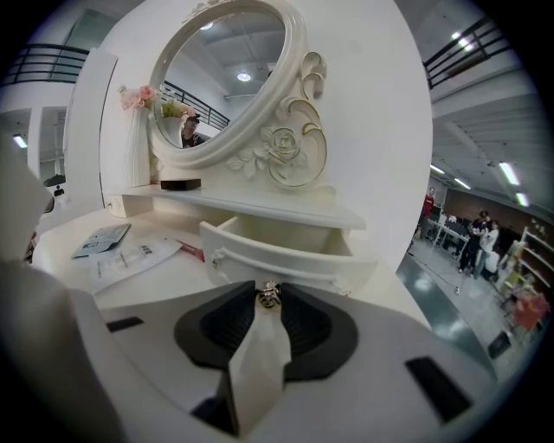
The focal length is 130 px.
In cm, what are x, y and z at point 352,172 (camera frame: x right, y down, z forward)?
(16.4, -9.9, 23.4)

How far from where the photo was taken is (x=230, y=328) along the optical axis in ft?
0.227

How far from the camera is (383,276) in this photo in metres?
0.183

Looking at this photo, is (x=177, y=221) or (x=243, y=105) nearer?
(x=243, y=105)

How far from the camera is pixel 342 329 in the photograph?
48mm

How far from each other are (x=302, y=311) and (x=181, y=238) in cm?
25.3

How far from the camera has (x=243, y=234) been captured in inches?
7.09

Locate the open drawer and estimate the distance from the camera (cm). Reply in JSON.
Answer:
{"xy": [286, 253], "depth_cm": 10.4}

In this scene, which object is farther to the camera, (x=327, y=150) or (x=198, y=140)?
(x=198, y=140)

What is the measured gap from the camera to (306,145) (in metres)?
0.226

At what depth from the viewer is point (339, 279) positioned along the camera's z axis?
4.13 inches

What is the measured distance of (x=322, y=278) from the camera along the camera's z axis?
103mm

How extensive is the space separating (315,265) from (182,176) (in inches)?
15.11

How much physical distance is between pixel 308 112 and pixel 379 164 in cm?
18.3

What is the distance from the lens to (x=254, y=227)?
0.185 m

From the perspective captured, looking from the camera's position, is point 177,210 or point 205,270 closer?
point 205,270

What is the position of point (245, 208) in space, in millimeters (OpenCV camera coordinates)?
(-33, -16, 157)

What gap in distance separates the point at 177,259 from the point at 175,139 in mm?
425
